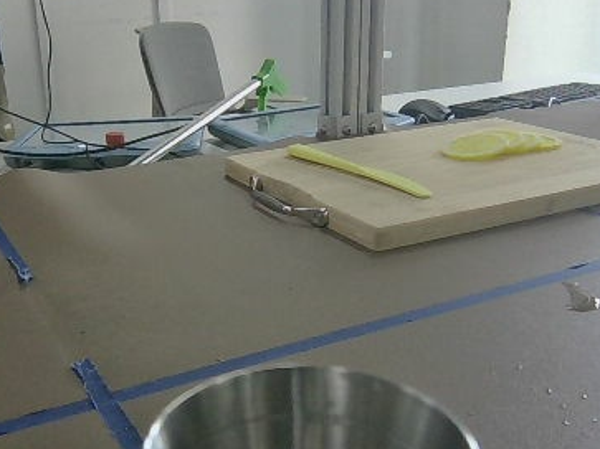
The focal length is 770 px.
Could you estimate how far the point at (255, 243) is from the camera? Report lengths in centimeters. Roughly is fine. 53
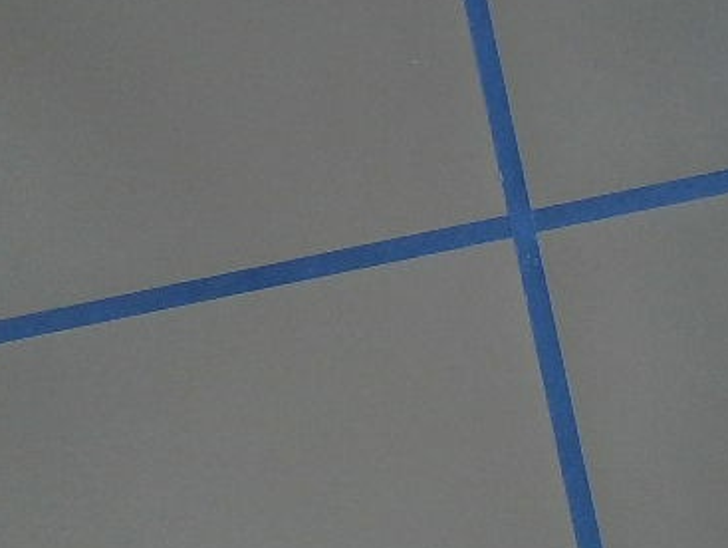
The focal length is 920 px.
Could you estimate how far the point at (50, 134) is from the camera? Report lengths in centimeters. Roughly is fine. 43
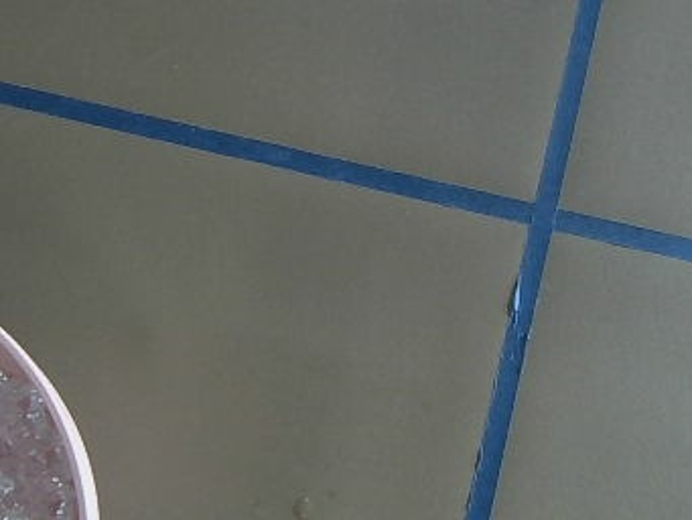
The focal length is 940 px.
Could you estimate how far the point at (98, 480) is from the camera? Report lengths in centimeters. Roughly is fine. 40
